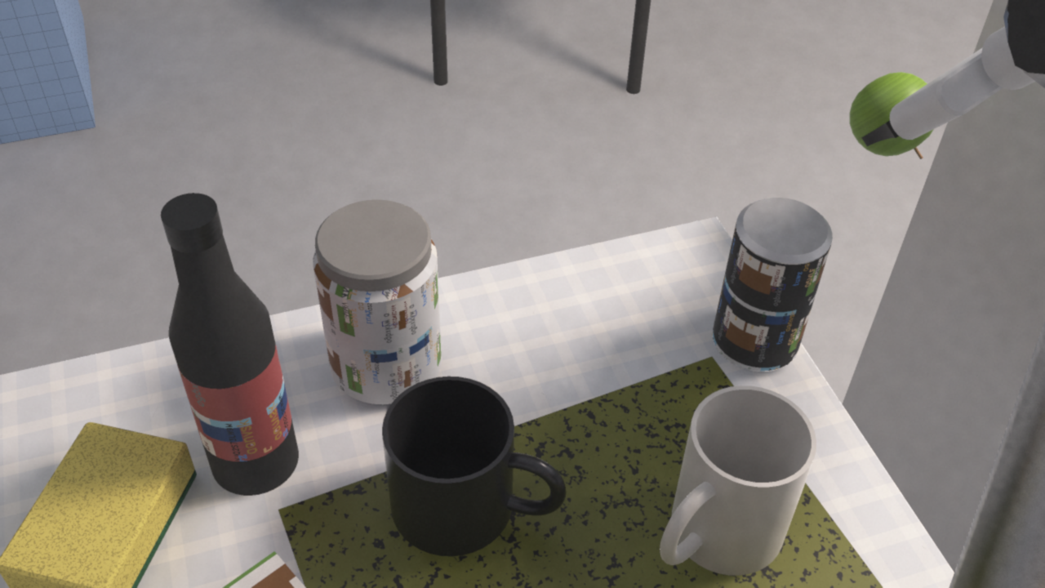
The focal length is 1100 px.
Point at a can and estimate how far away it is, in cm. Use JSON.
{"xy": [770, 282], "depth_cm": 75.7}
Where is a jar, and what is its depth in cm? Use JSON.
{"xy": [378, 299], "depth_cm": 71.5}
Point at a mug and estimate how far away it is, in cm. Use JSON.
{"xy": [730, 505], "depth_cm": 65.6}
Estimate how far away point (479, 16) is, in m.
2.35
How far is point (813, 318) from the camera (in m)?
1.76
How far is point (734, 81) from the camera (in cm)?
220.4
